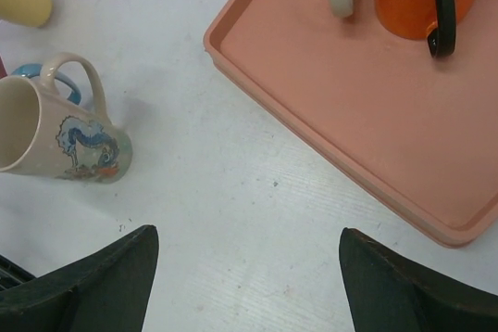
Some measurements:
Viewing this image upside down (turned, not mirrored), which side of the black handle at (x=443, y=36) is the coral-print mug at (x=13, y=144) on, right or left?

Right

If the photo were read like a map with north at the top, which of the coral-print mug at (x=13, y=144) or the black handle at (x=443, y=36) would be further south?

The coral-print mug

Sweeping your eyes left to right across the picture, which one do you see second, the coral-print mug at (x=13, y=144) or the black handle at (x=443, y=36)?

The black handle

